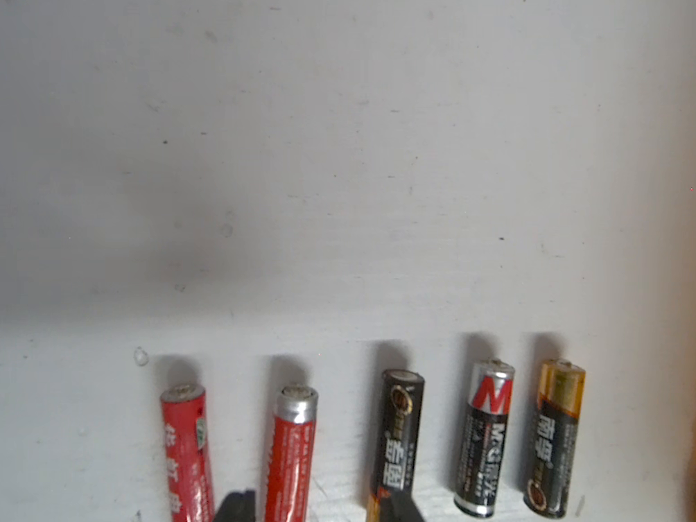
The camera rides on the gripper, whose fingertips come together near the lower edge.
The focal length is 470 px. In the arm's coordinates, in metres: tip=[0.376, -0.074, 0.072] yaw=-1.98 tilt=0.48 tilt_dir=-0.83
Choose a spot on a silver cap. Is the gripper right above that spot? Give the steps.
Silver cap: pixel (297, 405)
Spot straight below the gripper: (288, 420)
Error right in the image ≈ 0.003 m
Error up in the image ≈ 0.005 m
Image right, in the arm's axes = (cos(yaw), sin(yaw)) = (cos(-1.98), sin(-1.98)) = (-0.398, -0.917)
Image up, in the arm's axes = (-sin(yaw), cos(yaw)) = (0.917, -0.398)
Move = error right · image right + error up · image up = 0.003 · (-0.398, -0.917) + 0.005 · (0.917, -0.398) = (0.003, -0.005) m
Goal = tip + move = (0.376, -0.074) + (0.003, -0.005) = (0.379, -0.079) m
Length of the move = √(0.003² + (-0.005)²) = 0.006 m
Lined up (within 0.02 m)? 0.006 < 0.02, so yes
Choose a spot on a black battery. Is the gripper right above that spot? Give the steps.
Black battery: pixel (397, 444)
Spot straight below the gripper: (288, 420)
Error right in the image ≈ 0.034 m
Error up in the image ≈ -0.009 m
Image right, in the arm's axes = (cos(yaw), sin(yaw)) = (cos(-1.98), sin(-1.98)) = (-0.398, -0.917)
Image up, in the arm's axes = (-sin(yaw), cos(yaw)) = (0.917, -0.398)
Move = error right · image right + error up · image up = 0.034 · (-0.398, -0.917) + (-0.009) · (0.917, -0.398) = (-0.022, -0.028) m
Goal = tip + move = (0.376, -0.074) + (-0.022, -0.028) = (0.354, -0.102) m
Length of the move = √((-0.022)² + (-0.028)²) = 0.036 m
Lined up (within 0.02 m)? 0.036 ≥ 0.02, so no
